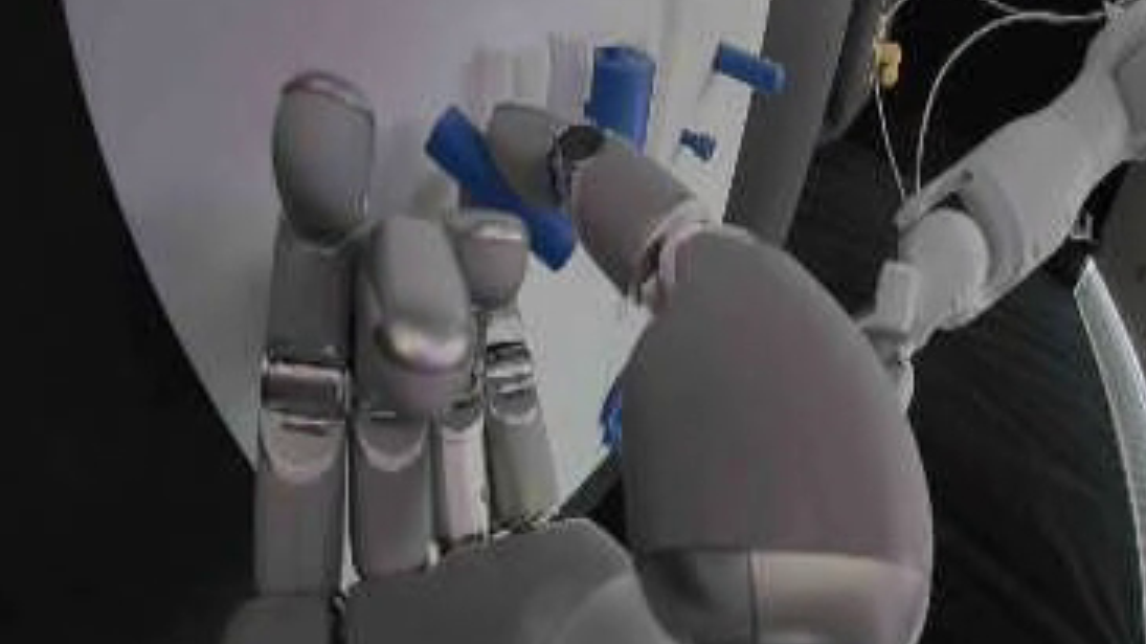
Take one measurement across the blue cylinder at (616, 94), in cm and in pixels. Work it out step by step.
Physical span ≈ 2.1 cm
Edge pixels: (591, 90), (647, 100)
Apparent span = √((647 − 591)² + (100 − 90)²) = 57 px
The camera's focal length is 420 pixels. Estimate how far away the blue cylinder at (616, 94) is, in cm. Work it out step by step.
Depth = focal length × physical span / apparent span = 420 × 2.1 / 57 = 15.5 cm
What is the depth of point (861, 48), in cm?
118.6
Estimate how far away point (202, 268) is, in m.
0.091
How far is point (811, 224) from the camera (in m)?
1.671
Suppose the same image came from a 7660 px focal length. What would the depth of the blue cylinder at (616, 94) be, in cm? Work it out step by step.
Depth = focal length × physical span / apparent span = 7660 × 2.1 / 57 = 282.2 cm
